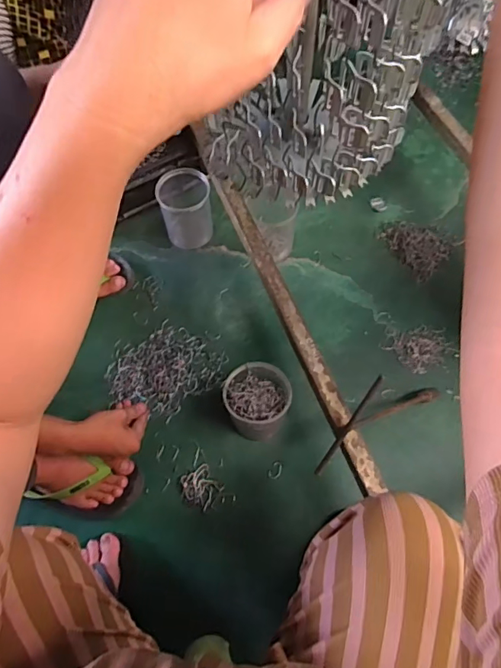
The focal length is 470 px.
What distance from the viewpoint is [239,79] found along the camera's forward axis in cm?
20.2

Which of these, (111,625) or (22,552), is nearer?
(22,552)

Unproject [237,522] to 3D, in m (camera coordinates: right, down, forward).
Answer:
(-0.021, 0.315, 0.790)

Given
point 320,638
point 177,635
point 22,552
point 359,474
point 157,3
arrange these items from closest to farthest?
point 157,3
point 22,552
point 320,638
point 359,474
point 177,635

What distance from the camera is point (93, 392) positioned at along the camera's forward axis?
945 mm

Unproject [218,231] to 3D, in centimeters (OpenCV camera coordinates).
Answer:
(-6.8, -22.1, 101.5)

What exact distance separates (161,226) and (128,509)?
578 mm

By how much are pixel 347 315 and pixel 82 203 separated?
76.8 cm

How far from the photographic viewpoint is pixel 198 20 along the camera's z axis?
0.589 feet

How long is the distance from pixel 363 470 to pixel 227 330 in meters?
0.39

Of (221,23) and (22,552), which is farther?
(22,552)

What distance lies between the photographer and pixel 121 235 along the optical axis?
1004 mm

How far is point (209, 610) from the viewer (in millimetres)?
743

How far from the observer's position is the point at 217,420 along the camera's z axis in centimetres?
85.7

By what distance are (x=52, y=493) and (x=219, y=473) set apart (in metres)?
0.28

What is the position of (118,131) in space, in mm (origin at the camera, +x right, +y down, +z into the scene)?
(-54, -82, 192)

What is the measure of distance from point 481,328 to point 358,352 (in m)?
0.68

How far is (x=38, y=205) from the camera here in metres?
0.21

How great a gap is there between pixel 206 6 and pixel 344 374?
77.0cm

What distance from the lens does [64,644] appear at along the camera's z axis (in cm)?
37.3

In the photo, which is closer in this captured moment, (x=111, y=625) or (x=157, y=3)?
(x=157, y=3)

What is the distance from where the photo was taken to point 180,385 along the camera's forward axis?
0.88 metres

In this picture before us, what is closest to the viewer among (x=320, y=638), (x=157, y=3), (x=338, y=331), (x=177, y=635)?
(x=157, y=3)
